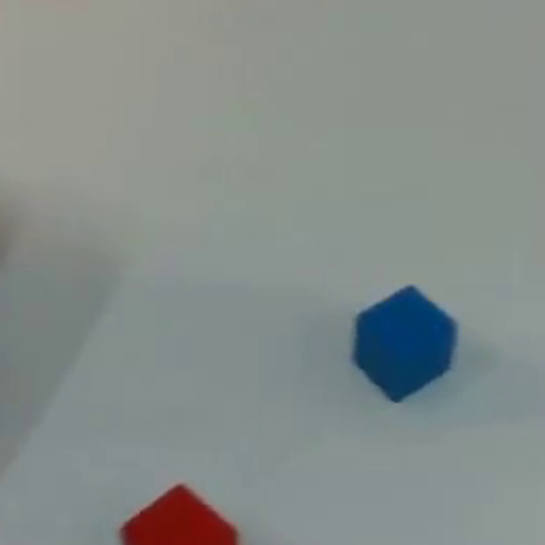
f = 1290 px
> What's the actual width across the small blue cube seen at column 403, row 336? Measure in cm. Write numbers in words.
Four centimetres.
